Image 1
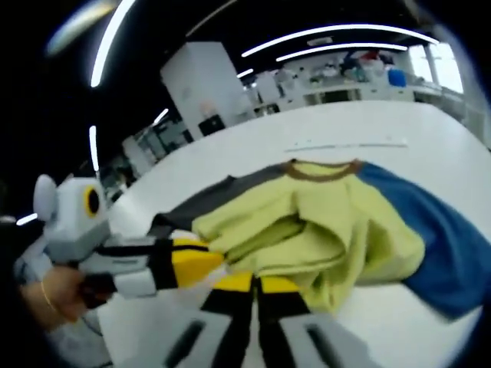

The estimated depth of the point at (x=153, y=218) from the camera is 32.6 cm.
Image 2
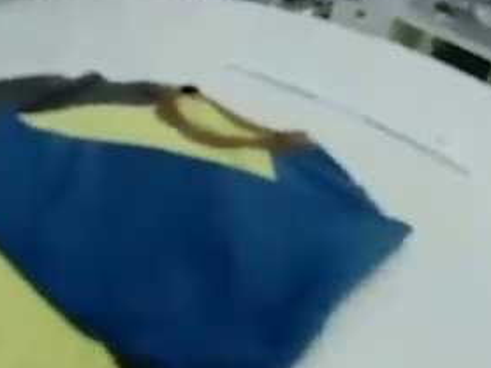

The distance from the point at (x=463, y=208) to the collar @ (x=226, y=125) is 19.6 cm.
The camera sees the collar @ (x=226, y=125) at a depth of 28.3 cm.
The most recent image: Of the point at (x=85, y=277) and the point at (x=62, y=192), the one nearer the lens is the point at (x=85, y=277).
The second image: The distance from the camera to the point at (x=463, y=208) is 25.3 cm.
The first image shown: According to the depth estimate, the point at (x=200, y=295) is 15.4 cm from the camera.
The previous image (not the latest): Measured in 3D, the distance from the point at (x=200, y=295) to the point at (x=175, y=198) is 32.6 cm.
